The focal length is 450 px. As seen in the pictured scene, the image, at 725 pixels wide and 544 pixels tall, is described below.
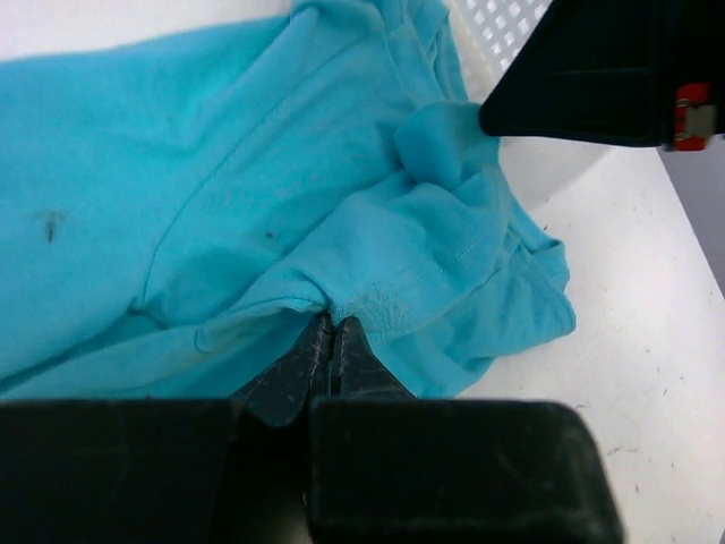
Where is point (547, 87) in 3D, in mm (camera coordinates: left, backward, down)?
(-76, -173, -74)

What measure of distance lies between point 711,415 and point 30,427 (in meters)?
0.490

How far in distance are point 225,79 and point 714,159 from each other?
45.1cm

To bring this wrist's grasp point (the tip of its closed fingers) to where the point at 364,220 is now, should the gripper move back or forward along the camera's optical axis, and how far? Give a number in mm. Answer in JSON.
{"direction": "forward", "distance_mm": 39}

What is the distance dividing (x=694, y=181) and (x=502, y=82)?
0.365m

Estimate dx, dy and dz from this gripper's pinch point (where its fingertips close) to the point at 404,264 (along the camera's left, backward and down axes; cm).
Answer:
(-2.7, -3.7, -2.2)

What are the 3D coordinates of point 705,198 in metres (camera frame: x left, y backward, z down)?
(-0.345, -0.432, -0.076)

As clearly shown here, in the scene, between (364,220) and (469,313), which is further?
(469,313)

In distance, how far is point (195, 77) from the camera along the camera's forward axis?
19.2 cm

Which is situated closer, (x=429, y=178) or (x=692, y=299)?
(x=429, y=178)

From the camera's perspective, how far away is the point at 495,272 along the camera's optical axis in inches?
10.24

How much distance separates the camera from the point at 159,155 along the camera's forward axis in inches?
7.09

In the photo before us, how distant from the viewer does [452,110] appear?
0.661ft

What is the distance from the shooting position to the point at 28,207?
0.512ft

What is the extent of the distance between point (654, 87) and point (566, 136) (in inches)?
1.35

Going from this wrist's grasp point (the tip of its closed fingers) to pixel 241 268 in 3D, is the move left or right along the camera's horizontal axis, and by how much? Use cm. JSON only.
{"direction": "left", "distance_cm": 4.2}

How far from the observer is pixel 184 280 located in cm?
17.8

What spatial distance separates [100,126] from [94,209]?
0.033m

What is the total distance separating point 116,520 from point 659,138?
172 mm

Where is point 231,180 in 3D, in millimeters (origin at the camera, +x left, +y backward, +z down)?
(53, -194, -42)

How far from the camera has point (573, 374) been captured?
11.69 inches

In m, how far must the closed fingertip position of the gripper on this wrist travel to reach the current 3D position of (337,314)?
0.006

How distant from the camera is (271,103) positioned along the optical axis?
20.5 cm

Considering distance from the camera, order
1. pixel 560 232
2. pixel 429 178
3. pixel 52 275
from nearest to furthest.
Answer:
pixel 52 275 → pixel 429 178 → pixel 560 232

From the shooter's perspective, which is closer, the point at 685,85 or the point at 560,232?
the point at 685,85

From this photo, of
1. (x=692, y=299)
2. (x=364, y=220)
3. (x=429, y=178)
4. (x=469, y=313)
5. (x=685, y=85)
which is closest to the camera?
(x=685, y=85)

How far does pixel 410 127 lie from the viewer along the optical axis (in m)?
0.210
